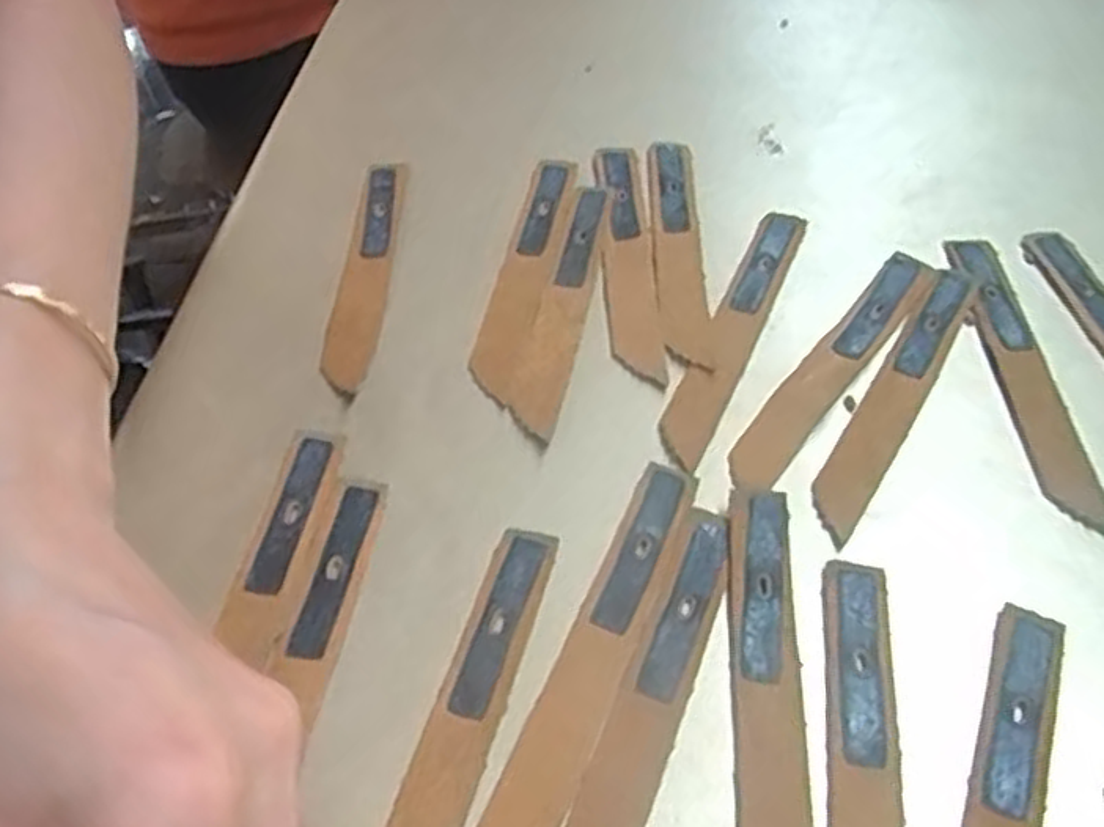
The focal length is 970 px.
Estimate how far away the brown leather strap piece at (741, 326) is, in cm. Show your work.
Opposite edges: (793, 215), (672, 458)
Real size ≈ 9.3 cm
Apparent size = √((793 − 672)² + (458 − 215)²) = 271 px
Distance = focal length × real size / apparent size = 970 × 9.3 / 271 = 33.3 cm
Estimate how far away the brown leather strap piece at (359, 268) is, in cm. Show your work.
Opposite edges: (395, 164), (337, 392)
Real size ≈ 8.6 cm
Apparent size = √((395 − 337)² + (392 − 164)²) = 235 px
Distance = focal length × real size / apparent size = 970 × 8.6 / 235 = 35.5 cm
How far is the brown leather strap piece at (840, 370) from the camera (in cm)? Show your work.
Opposite edges: (915, 259), (735, 488)
Real size ≈ 9.5 cm
Apparent size = √((915 − 735)² + (488 − 259)²) = 291 px
Distance = focal length × real size / apparent size = 970 × 9.5 / 291 = 31.7 cm
